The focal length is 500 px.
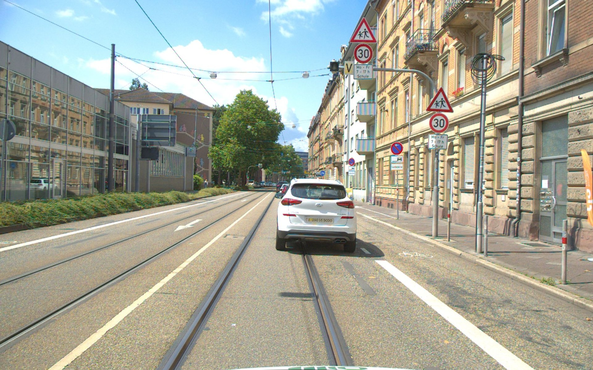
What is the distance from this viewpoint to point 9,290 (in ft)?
22.3

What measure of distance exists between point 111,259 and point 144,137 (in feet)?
117

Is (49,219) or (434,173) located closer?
(49,219)

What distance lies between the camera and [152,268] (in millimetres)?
8705

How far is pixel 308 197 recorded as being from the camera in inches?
425

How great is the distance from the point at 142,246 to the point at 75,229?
4.94 metres

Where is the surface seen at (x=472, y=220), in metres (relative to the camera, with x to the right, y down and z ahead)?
(6.46, 1.39, 18.80)

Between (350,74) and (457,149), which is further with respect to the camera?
(457,149)

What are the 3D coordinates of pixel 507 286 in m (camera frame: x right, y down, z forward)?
(3.40, 1.65, 8.24)

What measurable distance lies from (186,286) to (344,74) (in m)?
9.45

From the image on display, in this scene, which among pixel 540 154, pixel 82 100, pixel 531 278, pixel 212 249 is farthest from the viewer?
pixel 82 100

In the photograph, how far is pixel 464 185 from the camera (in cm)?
2050

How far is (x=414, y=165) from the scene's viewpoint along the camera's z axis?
27.5 m

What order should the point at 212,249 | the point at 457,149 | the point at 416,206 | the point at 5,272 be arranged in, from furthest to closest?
the point at 416,206
the point at 457,149
the point at 212,249
the point at 5,272

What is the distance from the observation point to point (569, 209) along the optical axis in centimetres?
1260

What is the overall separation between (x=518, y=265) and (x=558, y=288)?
2.22 meters

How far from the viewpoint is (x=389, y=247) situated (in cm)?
1296

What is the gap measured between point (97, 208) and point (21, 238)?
760cm

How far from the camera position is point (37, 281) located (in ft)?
24.7

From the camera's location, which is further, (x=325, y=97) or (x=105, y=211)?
(x=325, y=97)

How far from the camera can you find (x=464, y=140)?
809 inches

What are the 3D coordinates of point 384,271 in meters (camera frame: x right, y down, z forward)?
(1.52, 1.58, 9.17)

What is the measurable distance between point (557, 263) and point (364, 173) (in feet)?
115
